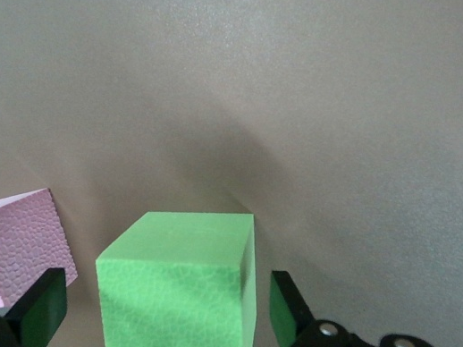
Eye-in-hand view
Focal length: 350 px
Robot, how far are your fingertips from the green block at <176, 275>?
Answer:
3.6 cm
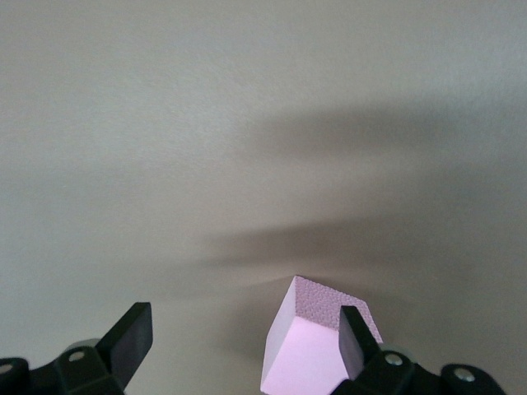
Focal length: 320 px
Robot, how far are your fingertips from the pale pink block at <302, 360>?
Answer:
6.2 cm
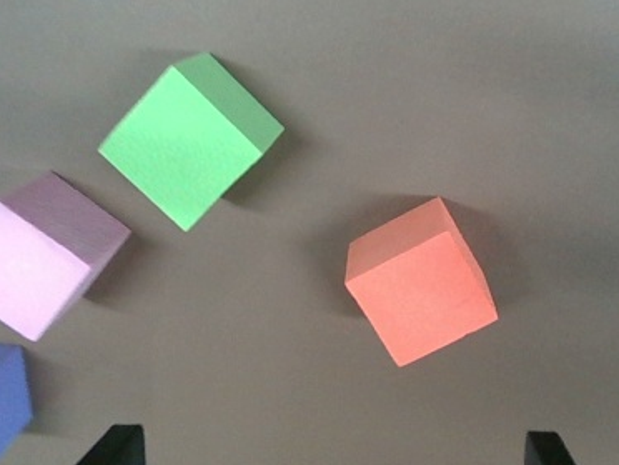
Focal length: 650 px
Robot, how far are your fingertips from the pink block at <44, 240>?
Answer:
24.9 cm
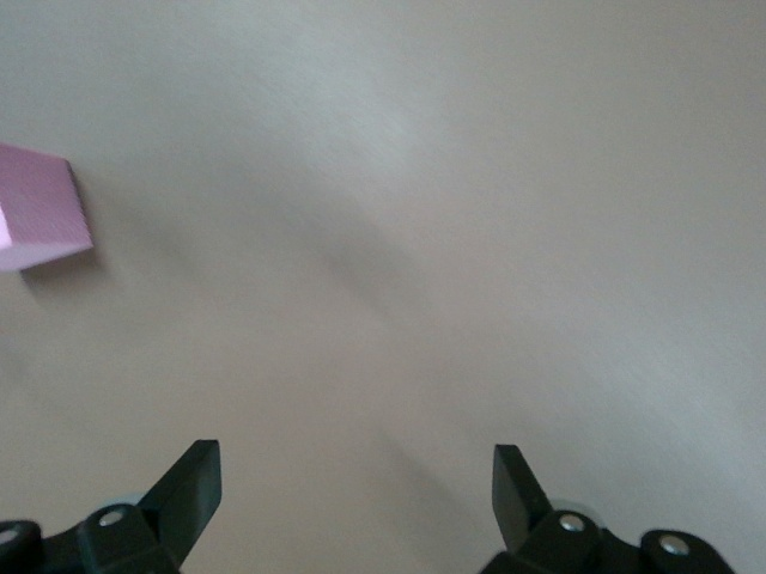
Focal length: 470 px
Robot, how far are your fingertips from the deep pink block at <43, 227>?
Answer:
23.9 cm
